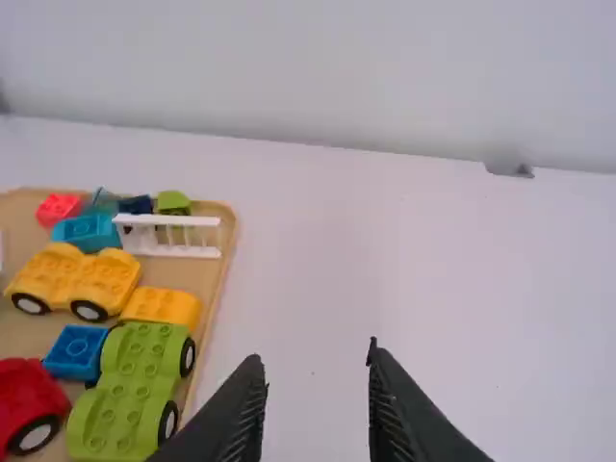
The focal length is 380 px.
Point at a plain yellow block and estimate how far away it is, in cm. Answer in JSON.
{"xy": [162, 306], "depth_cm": 30.4}
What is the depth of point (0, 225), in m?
0.382
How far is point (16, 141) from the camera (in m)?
0.503
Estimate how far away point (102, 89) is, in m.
0.541
